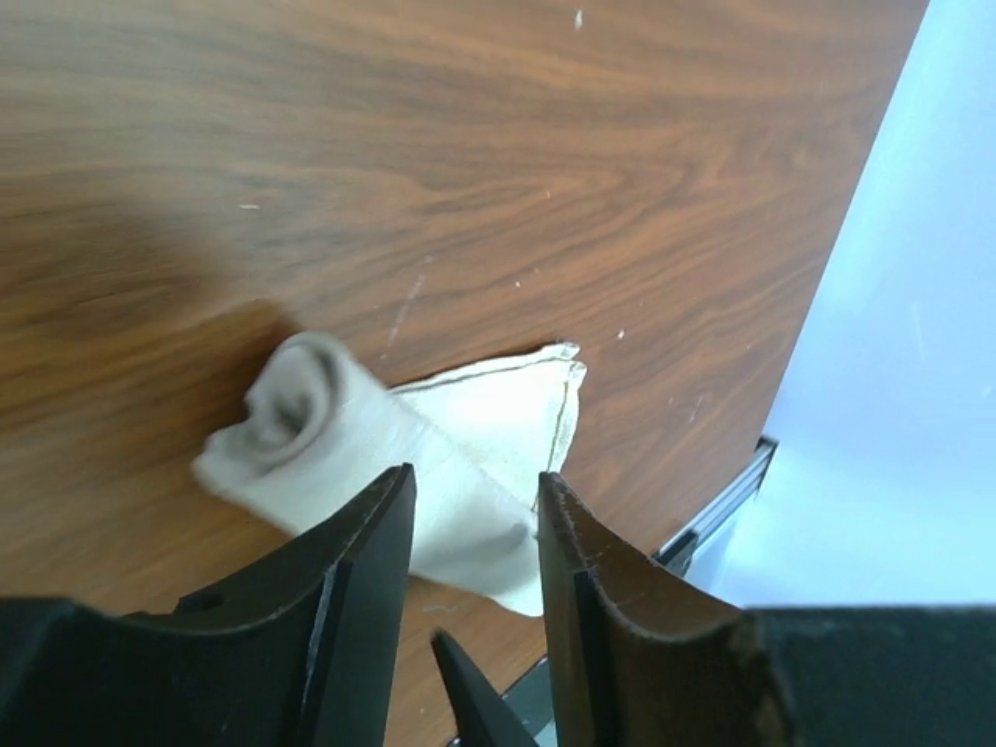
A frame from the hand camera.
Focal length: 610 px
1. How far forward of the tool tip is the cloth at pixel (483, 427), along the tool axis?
Roughly 85 mm.
